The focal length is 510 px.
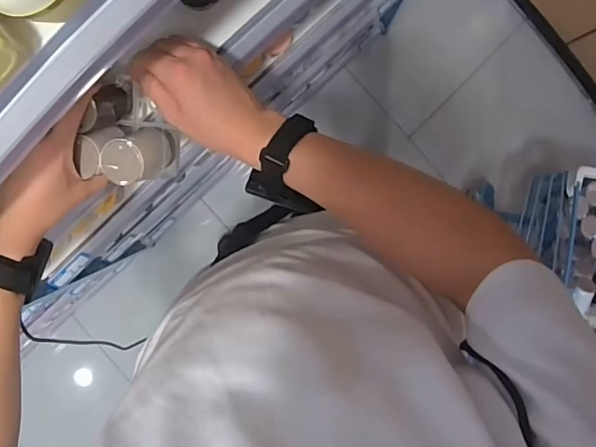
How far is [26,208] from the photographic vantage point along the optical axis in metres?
0.409

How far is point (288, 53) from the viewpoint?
2.755 ft

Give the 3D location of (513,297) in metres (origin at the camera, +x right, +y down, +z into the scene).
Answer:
(0.156, 0.052, 0.334)

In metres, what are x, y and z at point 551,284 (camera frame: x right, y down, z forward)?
(0.187, 0.045, 0.331)

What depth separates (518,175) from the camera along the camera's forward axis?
166.9cm

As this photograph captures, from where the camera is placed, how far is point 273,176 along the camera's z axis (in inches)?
18.02

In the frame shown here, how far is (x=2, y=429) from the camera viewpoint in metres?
0.373

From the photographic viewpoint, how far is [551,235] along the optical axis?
991 millimetres

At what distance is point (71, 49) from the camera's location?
0.276m

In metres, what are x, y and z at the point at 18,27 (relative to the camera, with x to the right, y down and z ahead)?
(-0.171, -0.125, 0.263)

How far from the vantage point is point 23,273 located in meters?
0.405

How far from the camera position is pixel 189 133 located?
448 mm
